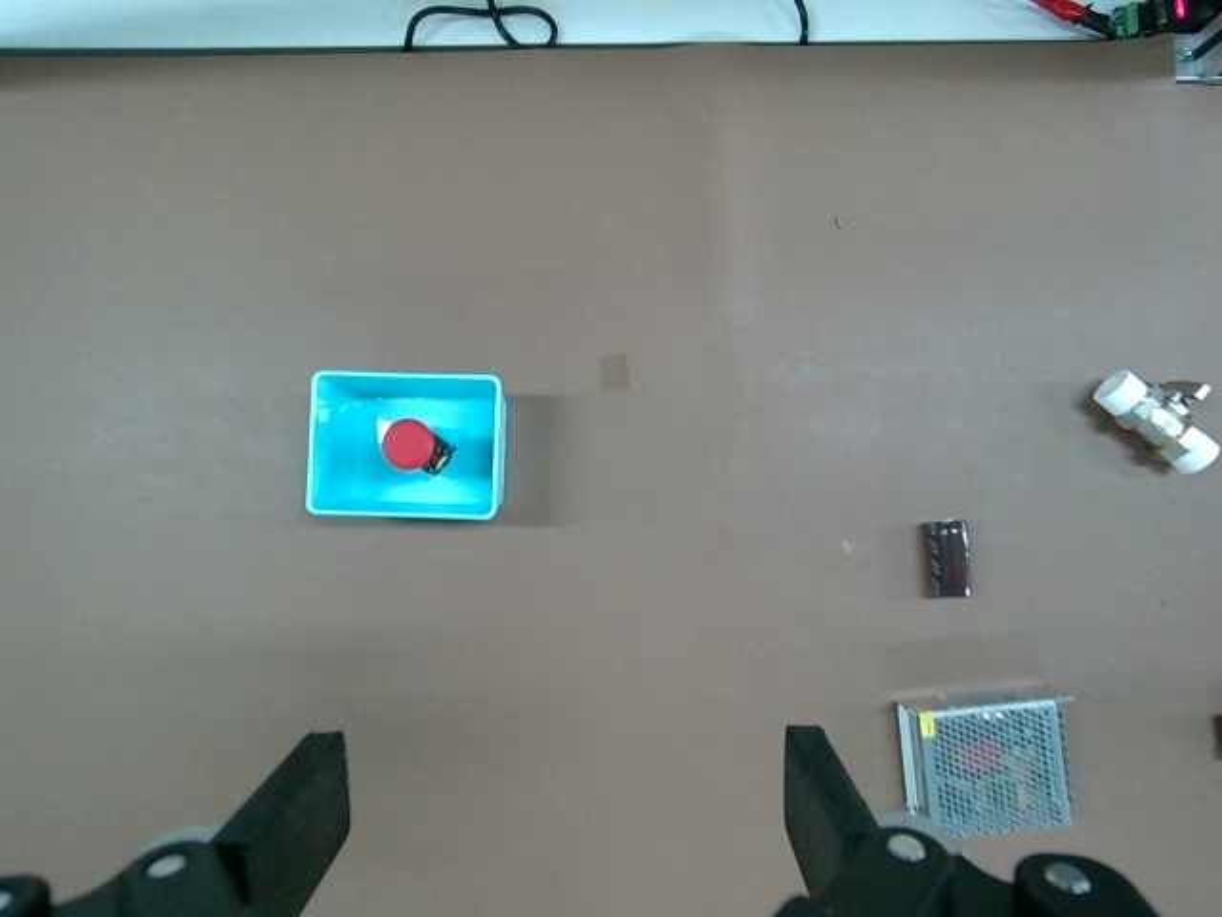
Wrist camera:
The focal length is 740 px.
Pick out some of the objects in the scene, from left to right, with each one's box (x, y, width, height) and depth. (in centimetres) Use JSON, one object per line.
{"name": "blue plastic tray", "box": [306, 371, 200, 151], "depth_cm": 61.3}
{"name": "metal power supply", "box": [897, 690, 174, 147], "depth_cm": 57.8}
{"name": "white plastic valve", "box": [1094, 371, 128, 103], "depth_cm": 58.6}

